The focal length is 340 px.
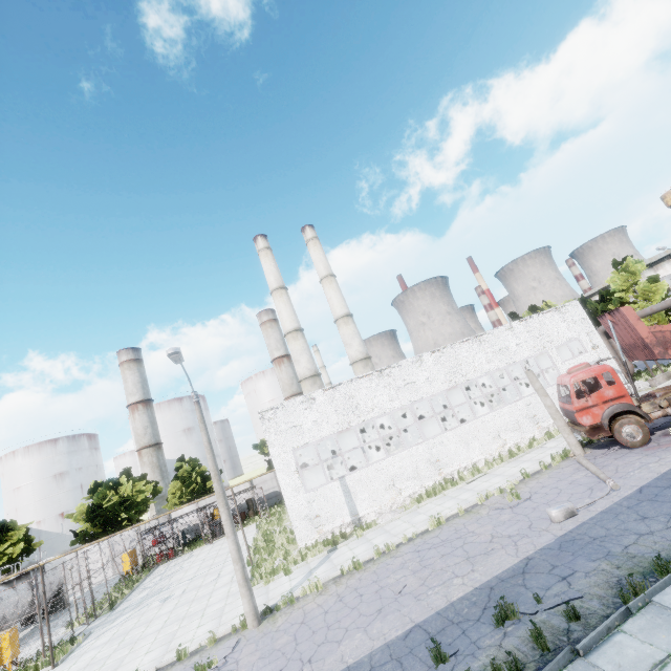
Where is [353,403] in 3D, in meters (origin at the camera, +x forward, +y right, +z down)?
(21.08, 1.15, 4.25)

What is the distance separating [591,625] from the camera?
681 centimetres

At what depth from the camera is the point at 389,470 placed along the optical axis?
20.1 metres

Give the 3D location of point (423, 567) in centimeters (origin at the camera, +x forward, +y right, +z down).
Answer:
(1167, 305, 808)

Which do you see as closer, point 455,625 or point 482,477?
point 455,625

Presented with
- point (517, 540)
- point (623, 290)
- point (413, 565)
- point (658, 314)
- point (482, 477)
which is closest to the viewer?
point (517, 540)

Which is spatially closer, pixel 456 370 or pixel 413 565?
pixel 413 565

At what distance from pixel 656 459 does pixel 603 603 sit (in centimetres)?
876

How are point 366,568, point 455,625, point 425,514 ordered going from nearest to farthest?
point 455,625
point 366,568
point 425,514

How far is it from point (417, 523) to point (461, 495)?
10.3 feet

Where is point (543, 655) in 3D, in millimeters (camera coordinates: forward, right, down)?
(6555, 4066, 6258)

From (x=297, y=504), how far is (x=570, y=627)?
14.0 m

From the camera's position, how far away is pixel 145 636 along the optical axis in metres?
15.1

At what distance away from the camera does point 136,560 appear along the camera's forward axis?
30391 millimetres

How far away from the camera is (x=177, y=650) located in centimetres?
1180

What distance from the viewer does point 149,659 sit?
41.8 ft

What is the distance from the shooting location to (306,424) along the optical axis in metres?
20.1

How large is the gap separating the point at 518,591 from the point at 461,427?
13.7 meters

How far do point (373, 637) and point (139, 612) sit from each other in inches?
673

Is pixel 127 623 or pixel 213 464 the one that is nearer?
pixel 213 464

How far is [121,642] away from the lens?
51.1 feet

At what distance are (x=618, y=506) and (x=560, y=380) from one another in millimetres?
7776

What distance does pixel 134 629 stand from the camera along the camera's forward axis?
1650cm
